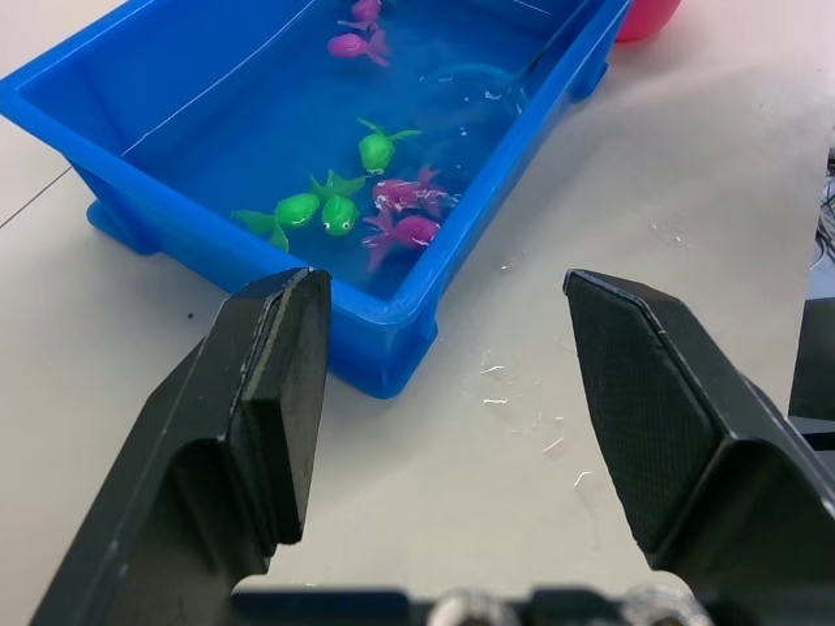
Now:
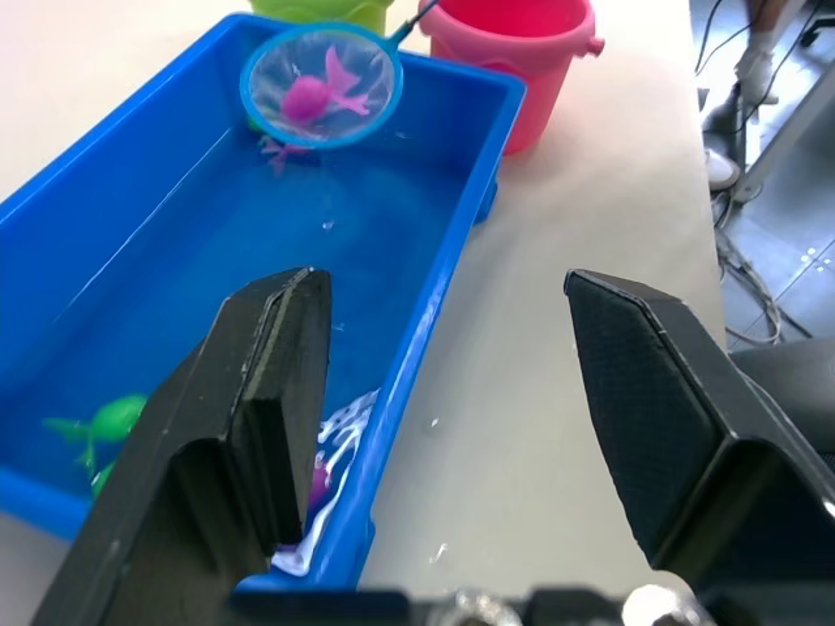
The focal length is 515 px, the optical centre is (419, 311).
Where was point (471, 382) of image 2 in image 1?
[548, 238]
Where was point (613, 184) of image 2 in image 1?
[732, 87]
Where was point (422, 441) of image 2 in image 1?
[493, 277]
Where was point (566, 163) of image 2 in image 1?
[686, 60]
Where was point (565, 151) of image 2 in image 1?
[687, 48]
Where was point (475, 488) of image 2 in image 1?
[534, 323]
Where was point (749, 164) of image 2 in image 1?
out of view
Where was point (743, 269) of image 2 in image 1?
out of view
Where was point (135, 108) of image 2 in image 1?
out of view
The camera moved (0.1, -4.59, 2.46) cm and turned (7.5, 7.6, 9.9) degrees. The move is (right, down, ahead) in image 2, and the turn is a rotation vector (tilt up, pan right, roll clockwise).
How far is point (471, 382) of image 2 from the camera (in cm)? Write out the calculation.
Match in image 1: (548, 238)
Lens distortion: small
Without the rotation = (548, 238) rotated by (-7.5, -7.6, -9.9) degrees = (468, 292)
Disparity in y = 292 - 382 = -90 px
Pixels from centre = 292 - 311 = -19 px
Depth = (focal length * move down - pixels from centre * move ahead) / disparity = (515 * (-4.59) - (-19) * 2.46) / (-90) = (-2363.85 - (-46.74)) / (-90) = -2317.11 / (-90) = 25.7 cm
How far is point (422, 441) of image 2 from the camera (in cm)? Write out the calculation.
Match in image 1: (493, 277)
Lens distortion: small
Without the rotation = (493, 277) rotated by (-7.5, -7.6, -9.9) degrees = (423, 338)
Disparity in y = 338 - 441 = -103 px
Pixels from centre = 338 - 311 = 27 px
Depth = (focal length * move down - pixels from centre * move ahead) / disparity = (515 * (-4.59) - 27 * 2.46) / (-103) = (-2363.85 - 66.42) / (-103) = -2430.27 / (-103) = 23.6 cm
